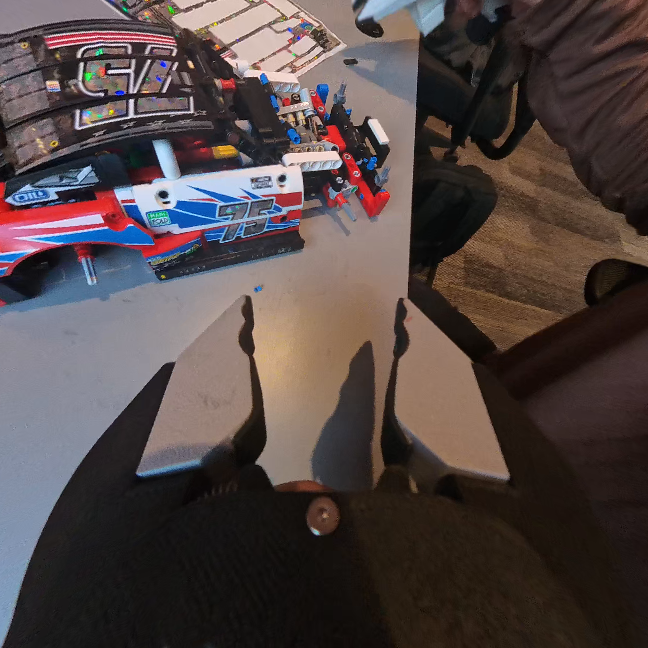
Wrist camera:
Find the depth of the grey table at (x=85, y=350). Answer in m. Tell me briefly. Answer: Somewhere near 0.150 m.
Can you tell how far the sticker sheet at (x=252, y=26) is from the camera, in m? Tell me briefly. Answer: 0.266 m from the camera.
How far would I have to move to get from the sticker sheet at (x=252, y=26) to pixel (x=538, y=0) in a straight line, in m? Answer in a sentence. Answer: The distance is about 0.263 m.
Report the depth value at pixel (x=78, y=10). Answer in m. Answer in a sentence. Answer: I'd estimate 0.221 m.
What's the range from the camera to pixel (x=538, y=0), in m? Answer in a sentence. Answer: Its depth is about 0.248 m.
